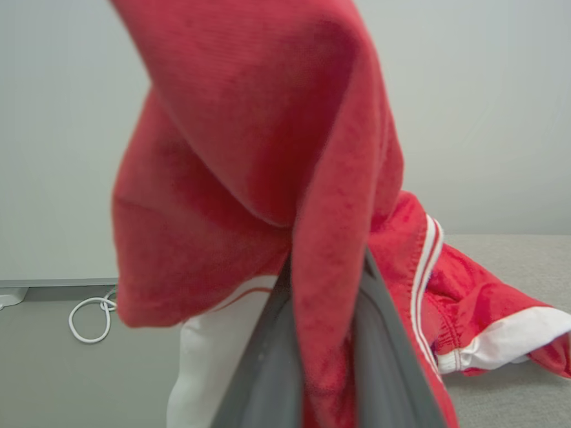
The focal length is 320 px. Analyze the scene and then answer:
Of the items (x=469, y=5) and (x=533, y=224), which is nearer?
(x=469, y=5)

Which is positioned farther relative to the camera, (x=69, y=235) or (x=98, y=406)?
(x=69, y=235)

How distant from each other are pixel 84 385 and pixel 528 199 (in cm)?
112.6

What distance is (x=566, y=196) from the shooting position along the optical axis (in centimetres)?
78.7

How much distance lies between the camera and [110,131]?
0.668m

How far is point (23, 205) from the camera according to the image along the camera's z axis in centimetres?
72.6

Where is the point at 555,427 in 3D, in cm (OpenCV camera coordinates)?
(19.0, 15.3, 19.1)

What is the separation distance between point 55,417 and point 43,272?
34.3cm

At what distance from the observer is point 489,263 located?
0.379 m

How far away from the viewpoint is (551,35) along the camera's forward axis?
0.600 metres

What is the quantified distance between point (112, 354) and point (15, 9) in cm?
66.6

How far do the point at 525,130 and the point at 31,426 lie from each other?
3.865 feet

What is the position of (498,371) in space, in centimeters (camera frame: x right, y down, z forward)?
(17.4, 13.0, 23.4)

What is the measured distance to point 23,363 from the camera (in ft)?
2.263

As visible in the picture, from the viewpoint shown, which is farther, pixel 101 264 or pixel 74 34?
pixel 101 264

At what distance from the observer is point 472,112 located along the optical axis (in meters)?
0.673

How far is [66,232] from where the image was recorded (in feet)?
2.488

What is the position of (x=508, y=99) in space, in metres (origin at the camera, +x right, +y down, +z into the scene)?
(0.514, -0.269, 0.662)

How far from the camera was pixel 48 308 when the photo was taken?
830 mm

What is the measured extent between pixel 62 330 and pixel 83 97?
1.688ft

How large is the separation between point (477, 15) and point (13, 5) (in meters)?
0.850
